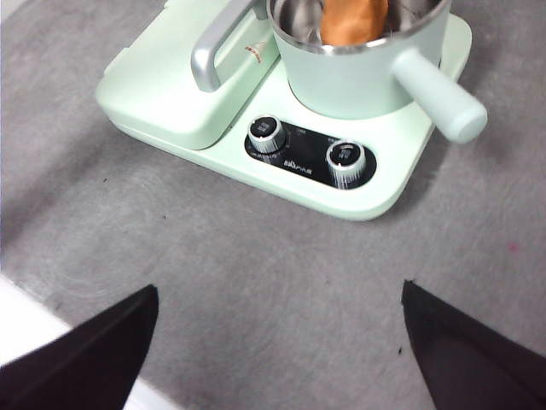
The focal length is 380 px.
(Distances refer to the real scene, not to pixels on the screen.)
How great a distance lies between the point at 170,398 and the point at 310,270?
0.165 meters

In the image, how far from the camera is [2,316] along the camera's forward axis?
416 mm

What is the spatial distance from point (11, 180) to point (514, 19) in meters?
0.662

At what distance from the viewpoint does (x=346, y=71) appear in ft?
1.026

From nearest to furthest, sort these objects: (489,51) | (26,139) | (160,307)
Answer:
(160,307) → (489,51) → (26,139)

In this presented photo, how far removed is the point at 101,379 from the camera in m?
0.091

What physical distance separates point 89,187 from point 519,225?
0.466 m

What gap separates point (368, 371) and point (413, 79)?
0.233 metres

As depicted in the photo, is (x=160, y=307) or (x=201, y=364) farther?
(x=160, y=307)

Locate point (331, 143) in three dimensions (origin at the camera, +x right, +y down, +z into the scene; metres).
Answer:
(0.048, -0.055, 0.355)

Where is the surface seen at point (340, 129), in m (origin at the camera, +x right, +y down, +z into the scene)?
(0.058, -0.071, 0.365)

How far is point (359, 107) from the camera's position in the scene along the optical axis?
0.349 metres

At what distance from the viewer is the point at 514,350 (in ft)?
0.266

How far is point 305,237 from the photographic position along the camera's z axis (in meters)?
0.378

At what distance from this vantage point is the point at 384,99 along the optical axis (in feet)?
1.117

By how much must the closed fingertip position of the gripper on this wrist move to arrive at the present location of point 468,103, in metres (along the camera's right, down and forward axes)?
(0.129, -0.098, 0.142)

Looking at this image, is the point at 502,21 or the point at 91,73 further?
the point at 91,73

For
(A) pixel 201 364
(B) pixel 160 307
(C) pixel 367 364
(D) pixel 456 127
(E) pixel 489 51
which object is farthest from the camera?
(E) pixel 489 51

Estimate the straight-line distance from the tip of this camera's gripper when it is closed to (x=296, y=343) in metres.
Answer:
0.229

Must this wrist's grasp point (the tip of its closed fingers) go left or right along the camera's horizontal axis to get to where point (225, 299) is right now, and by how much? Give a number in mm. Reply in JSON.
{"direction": "left", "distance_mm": 53}

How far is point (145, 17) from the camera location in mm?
628

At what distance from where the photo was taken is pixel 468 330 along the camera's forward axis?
89mm

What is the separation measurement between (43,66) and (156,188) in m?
0.359

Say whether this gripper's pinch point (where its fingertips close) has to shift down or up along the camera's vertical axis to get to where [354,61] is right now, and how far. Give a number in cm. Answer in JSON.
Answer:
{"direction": "up", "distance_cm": 14.2}

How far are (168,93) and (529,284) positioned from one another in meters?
0.372

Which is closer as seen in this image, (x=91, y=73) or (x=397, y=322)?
(x=397, y=322)

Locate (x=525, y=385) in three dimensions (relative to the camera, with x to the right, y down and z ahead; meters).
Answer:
(0.044, 0.033, 0.069)
